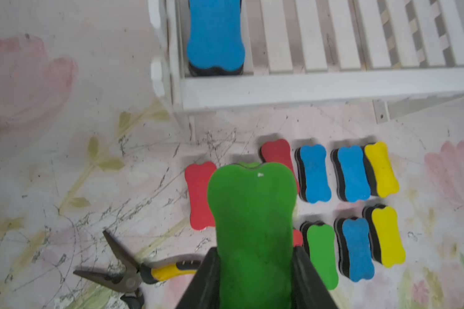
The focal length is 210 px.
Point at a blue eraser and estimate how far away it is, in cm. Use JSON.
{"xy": [216, 47], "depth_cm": 13.8}
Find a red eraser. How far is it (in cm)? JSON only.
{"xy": [197, 173], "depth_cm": 24.8}
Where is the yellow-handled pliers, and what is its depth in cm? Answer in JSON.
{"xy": [124, 284], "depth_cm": 22.6}
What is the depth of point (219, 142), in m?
0.280
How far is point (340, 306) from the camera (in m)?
0.278
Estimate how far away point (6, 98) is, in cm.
24.1
